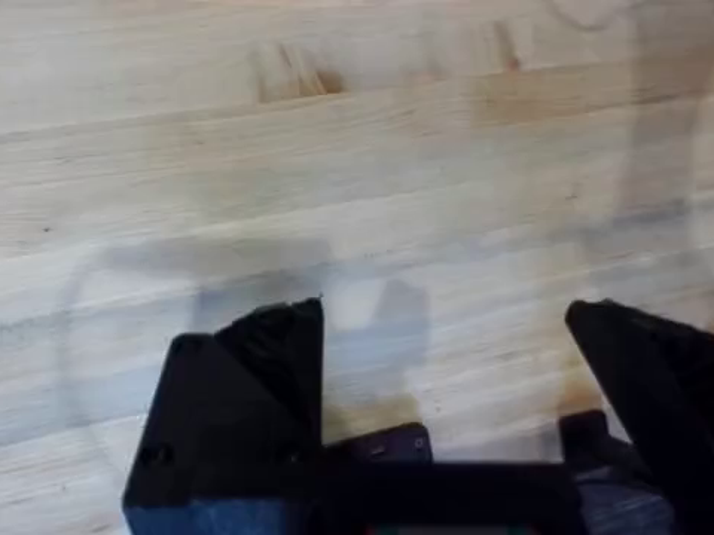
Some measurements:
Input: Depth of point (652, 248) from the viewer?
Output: 0.534 meters
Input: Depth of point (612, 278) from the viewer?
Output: 0.523 meters
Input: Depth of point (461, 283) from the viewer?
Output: 0.485 meters
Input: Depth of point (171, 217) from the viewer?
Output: 0.421 meters
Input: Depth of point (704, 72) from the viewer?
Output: 0.549 meters
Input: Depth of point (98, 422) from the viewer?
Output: 0.407 meters
